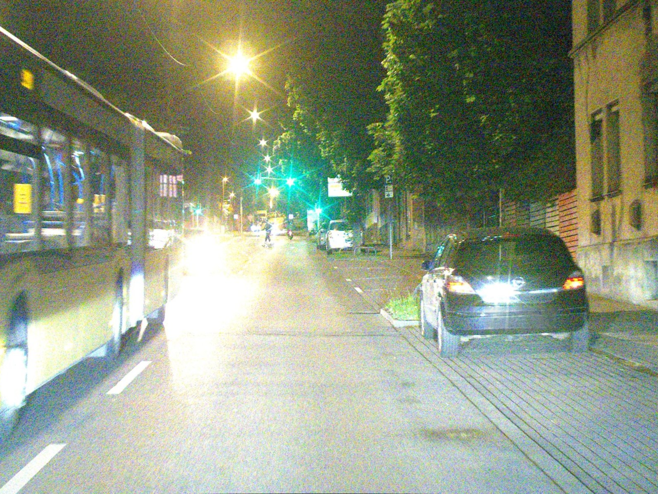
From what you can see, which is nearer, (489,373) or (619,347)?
(489,373)

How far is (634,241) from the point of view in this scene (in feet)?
79.9

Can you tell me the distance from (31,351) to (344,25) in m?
45.0

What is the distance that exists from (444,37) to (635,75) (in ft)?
13.4

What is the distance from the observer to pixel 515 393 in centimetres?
1294

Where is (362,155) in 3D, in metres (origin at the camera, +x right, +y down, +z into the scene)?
(1.28, -3.51, 54.46)

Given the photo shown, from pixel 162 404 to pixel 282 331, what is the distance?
323 inches

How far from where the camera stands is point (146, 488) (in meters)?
8.36

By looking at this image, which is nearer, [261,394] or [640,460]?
[640,460]

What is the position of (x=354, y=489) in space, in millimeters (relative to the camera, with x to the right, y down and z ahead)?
(150, 1428, 8360)

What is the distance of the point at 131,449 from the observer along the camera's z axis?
9.81m

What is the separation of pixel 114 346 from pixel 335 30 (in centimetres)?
4100

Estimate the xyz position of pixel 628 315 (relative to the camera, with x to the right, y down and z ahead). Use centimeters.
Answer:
(459, 105, 2171)

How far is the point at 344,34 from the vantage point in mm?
54148

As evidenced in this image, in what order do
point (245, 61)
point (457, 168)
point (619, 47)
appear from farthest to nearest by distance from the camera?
point (245, 61)
point (619, 47)
point (457, 168)

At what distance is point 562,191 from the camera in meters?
30.5

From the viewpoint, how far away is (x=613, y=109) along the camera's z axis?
25860mm

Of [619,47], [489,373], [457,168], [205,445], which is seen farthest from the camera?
[619,47]

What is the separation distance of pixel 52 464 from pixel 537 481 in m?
3.09

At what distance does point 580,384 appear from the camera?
44.3 feet

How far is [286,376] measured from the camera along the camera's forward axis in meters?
14.5

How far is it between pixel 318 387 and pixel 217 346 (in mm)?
4791

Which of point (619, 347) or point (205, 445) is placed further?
point (619, 347)
